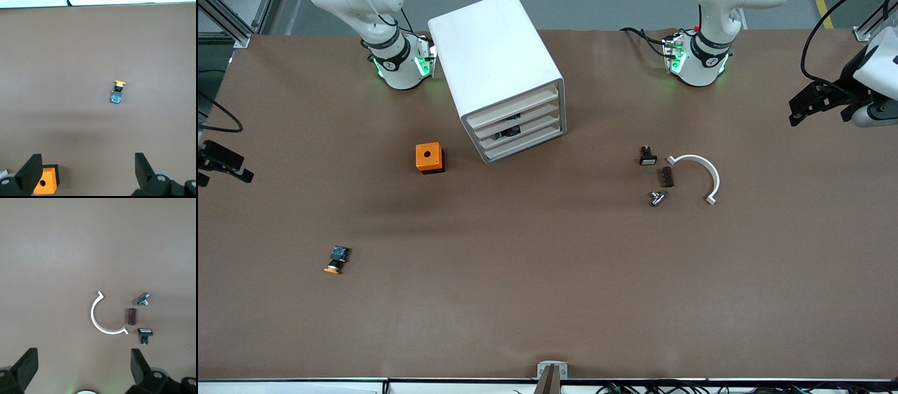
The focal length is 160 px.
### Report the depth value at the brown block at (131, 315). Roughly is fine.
60 centimeters

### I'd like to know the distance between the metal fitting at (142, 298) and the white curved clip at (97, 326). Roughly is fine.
20 centimeters

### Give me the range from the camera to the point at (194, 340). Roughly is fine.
63 centimeters

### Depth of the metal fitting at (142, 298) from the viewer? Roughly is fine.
59 centimeters

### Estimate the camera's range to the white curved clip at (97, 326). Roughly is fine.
62 centimeters

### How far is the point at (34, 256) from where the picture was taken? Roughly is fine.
61 centimeters

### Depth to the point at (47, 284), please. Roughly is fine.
62 centimeters

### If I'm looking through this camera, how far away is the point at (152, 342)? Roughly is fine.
64 centimeters

